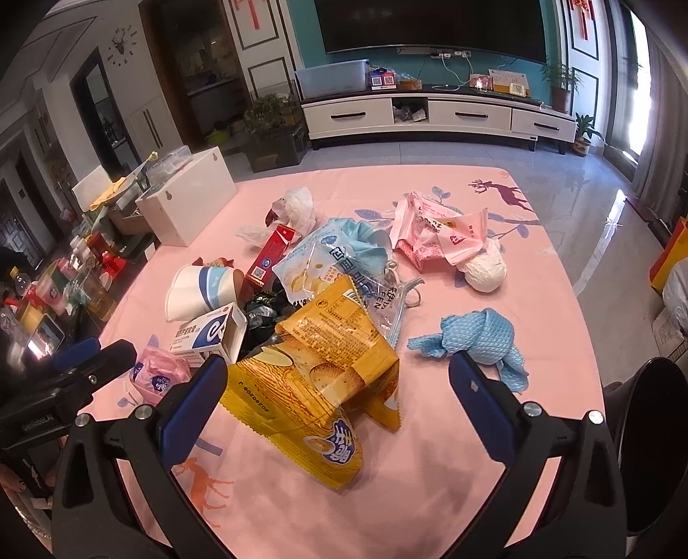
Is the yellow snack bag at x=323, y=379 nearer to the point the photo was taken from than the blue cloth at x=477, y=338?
Yes.
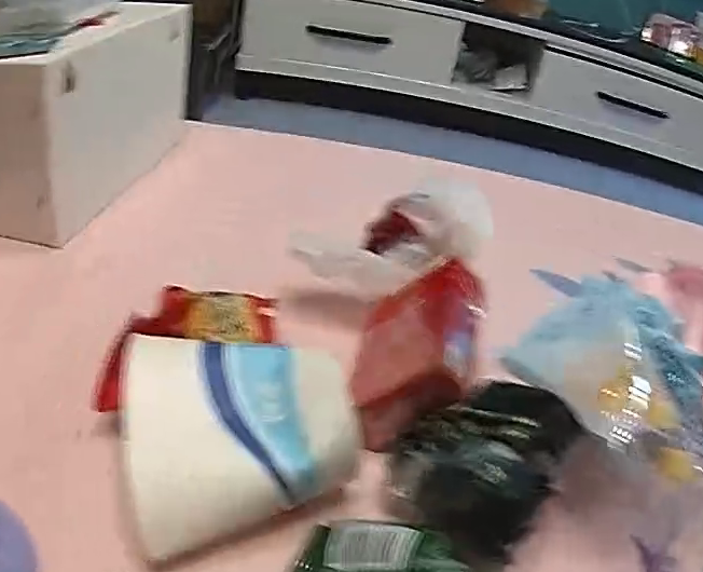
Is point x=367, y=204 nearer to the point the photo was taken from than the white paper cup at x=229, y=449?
No.
